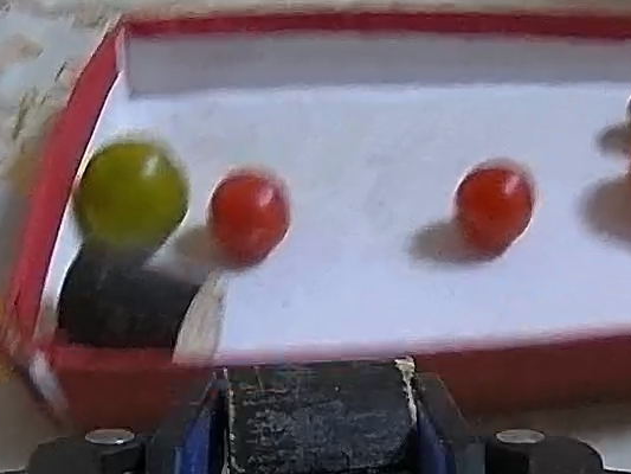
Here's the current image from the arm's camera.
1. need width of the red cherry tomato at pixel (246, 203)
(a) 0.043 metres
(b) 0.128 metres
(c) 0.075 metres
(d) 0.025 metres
d
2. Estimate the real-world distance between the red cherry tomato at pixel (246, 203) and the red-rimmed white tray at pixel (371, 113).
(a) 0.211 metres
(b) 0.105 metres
b
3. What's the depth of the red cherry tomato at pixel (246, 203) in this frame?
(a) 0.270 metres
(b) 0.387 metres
a
